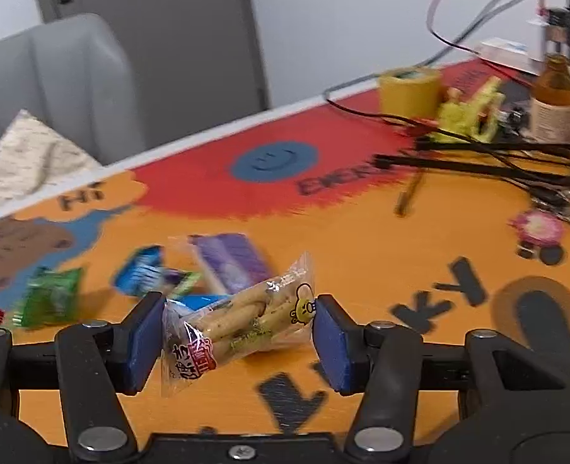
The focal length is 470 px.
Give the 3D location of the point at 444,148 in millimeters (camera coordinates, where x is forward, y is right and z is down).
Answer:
(448, 160, -80)

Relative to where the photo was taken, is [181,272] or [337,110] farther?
[337,110]

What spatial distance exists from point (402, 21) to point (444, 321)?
0.985 metres

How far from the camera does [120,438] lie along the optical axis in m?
0.058

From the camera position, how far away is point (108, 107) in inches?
37.82

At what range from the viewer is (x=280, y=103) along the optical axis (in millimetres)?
2027

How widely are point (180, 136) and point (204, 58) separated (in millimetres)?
372

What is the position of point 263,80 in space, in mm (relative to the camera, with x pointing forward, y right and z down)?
(2097, -92, -695)

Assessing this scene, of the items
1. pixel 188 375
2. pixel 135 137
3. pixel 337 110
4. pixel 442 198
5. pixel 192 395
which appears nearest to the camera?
pixel 188 375

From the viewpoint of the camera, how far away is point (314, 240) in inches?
14.88

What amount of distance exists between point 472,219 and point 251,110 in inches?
74.38

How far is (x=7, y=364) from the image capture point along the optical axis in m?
0.077

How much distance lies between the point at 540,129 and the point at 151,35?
1.736 meters

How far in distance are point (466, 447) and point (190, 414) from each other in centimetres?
22.8

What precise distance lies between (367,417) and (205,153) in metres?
0.506

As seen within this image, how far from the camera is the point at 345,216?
39.9 centimetres

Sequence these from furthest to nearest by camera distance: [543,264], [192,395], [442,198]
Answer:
[442,198], [543,264], [192,395]

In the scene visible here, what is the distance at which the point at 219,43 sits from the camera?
1.933m

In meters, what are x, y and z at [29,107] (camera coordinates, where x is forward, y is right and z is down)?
(0.960, -0.596, -0.285)

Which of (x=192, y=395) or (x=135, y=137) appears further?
(x=135, y=137)

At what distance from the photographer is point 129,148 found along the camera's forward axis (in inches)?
38.56

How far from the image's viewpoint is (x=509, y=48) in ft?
2.126

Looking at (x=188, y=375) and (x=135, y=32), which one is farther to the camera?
(x=135, y=32)
